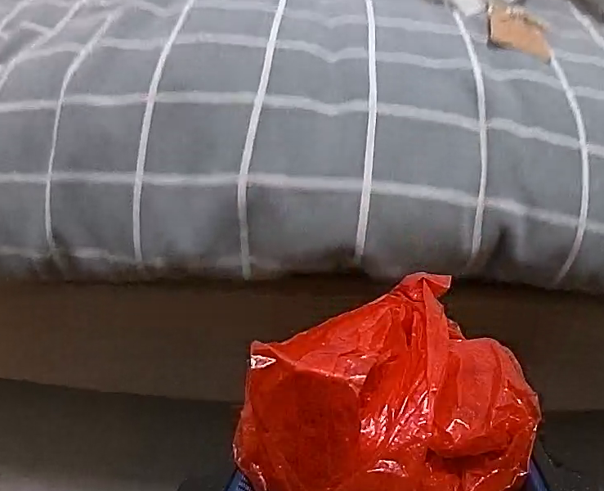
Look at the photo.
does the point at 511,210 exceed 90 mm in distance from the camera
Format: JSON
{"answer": true}
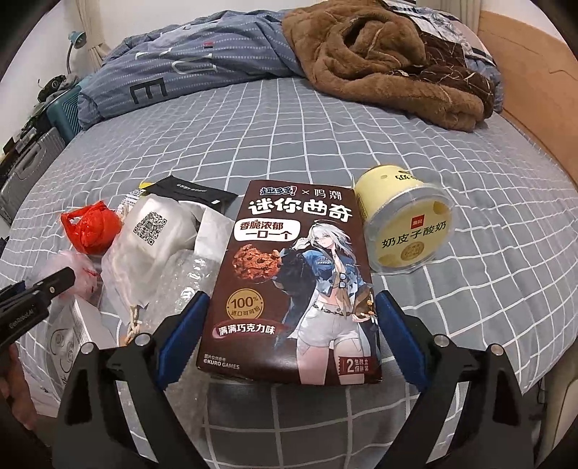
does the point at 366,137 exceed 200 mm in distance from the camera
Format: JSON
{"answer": true}
